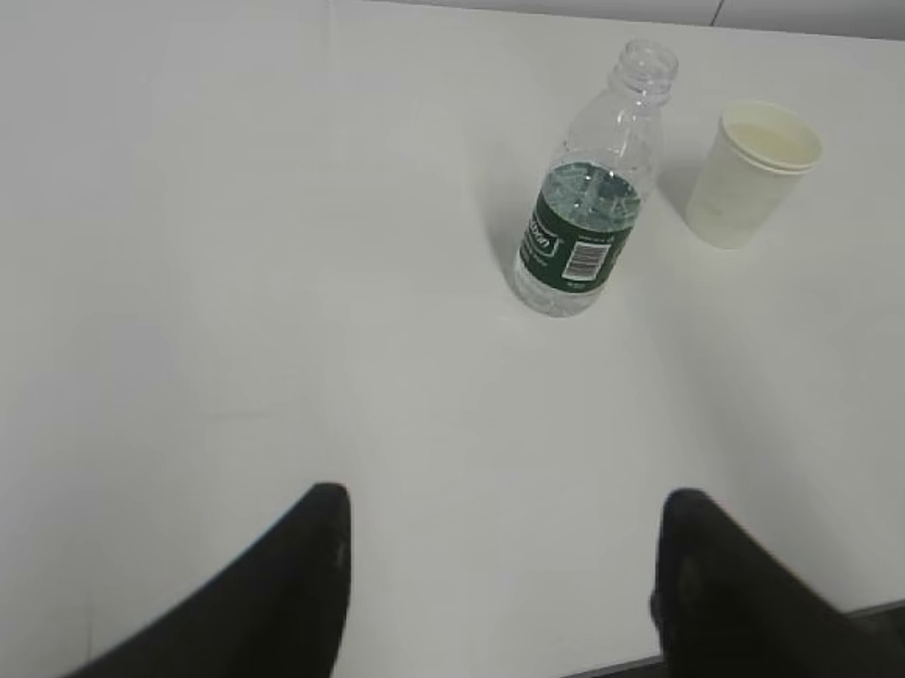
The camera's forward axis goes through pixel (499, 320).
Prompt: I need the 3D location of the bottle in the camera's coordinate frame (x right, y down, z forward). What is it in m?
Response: (0.054, -0.075, 0.417)

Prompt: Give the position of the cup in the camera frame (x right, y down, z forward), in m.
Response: (0.179, -0.115, 0.520)

